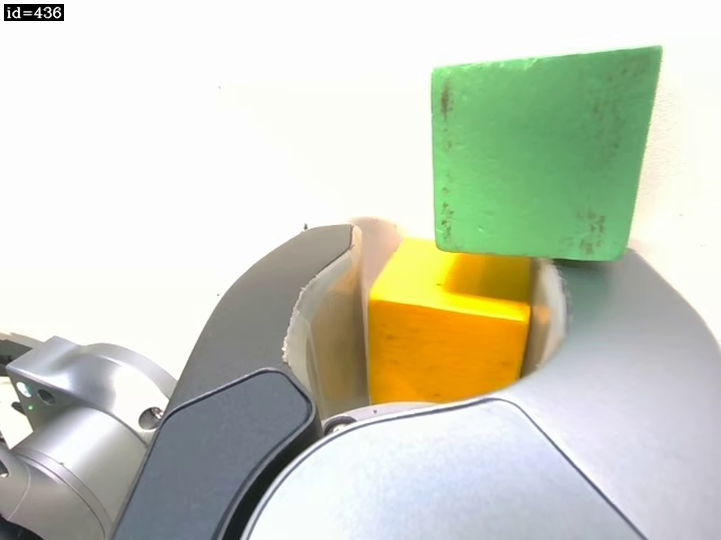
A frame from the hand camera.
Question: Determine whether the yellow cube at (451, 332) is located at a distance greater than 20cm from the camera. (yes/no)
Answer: no

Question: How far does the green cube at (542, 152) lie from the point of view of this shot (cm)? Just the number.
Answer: 8.4

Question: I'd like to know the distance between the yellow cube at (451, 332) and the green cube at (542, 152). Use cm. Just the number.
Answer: 4.6

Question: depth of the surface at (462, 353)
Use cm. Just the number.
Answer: 10.8

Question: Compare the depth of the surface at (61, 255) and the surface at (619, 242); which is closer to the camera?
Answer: surface at (619, 242)

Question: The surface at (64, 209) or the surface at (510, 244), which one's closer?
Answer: surface at (510, 244)

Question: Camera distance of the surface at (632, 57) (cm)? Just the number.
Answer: 7.4

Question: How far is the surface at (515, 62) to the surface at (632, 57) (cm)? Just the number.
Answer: 1.9

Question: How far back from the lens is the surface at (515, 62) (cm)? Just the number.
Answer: 8.0

